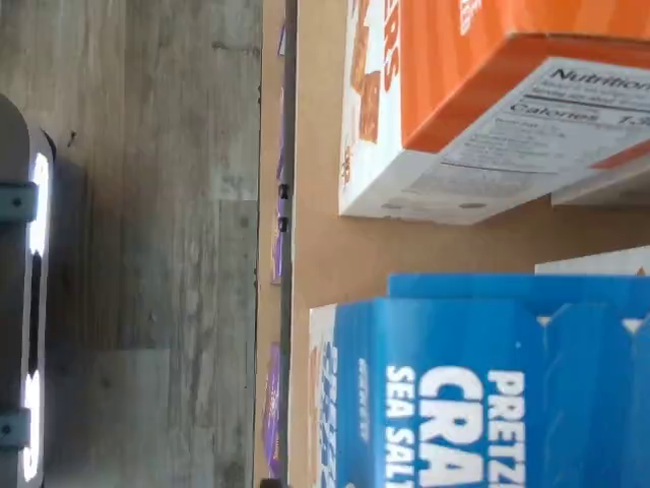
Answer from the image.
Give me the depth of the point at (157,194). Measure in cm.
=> Roughly 101.6 centimetres.
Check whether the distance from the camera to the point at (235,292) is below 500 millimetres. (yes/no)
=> no
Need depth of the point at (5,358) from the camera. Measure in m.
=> It's roughly 0.649 metres from the lens.
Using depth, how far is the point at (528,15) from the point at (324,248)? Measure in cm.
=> Around 21.1 centimetres.
